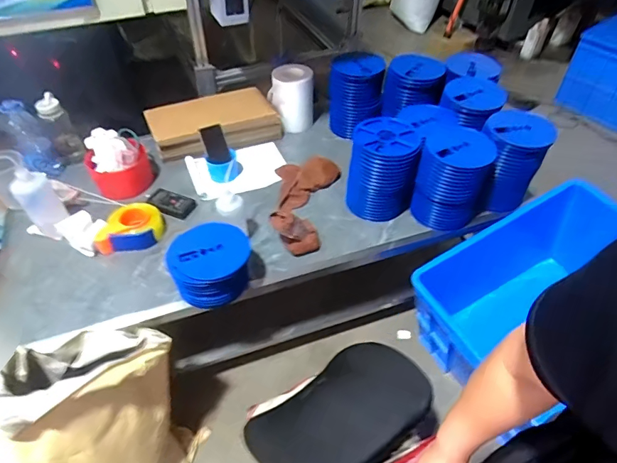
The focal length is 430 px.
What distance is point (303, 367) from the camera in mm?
1428

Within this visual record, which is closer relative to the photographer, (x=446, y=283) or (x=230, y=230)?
(x=230, y=230)

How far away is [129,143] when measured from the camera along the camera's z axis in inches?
50.84

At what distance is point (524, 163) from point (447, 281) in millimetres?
405

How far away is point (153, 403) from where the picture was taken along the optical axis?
3.265 ft

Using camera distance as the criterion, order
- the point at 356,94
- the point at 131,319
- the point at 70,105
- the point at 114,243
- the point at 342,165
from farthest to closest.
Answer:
the point at 70,105
the point at 342,165
the point at 356,94
the point at 114,243
the point at 131,319

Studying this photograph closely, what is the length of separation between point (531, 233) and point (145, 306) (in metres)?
1.146

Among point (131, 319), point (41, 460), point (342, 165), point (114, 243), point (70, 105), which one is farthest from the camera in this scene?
point (70, 105)

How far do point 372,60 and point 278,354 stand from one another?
1.013 metres

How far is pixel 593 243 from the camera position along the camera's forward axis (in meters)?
1.421

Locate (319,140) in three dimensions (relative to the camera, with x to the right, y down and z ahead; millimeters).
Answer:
(39, -320, 1529)

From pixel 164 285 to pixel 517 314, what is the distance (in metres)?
1.137

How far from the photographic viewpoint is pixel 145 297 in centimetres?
103.7

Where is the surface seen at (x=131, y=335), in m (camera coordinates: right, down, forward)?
(-0.418, 0.246, 1.003)

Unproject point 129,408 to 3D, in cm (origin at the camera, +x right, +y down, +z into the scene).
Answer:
(-40.2, 39.9, 94.9)

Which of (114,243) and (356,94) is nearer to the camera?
(114,243)

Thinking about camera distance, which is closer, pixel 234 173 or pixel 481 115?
pixel 481 115

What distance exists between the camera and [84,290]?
41.87 inches

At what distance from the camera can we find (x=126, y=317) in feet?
3.225

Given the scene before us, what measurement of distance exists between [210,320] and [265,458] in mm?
1090

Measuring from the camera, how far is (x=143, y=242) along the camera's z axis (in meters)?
1.138

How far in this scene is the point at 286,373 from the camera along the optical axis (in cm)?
141.1

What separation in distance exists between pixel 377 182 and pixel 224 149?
49.4 cm
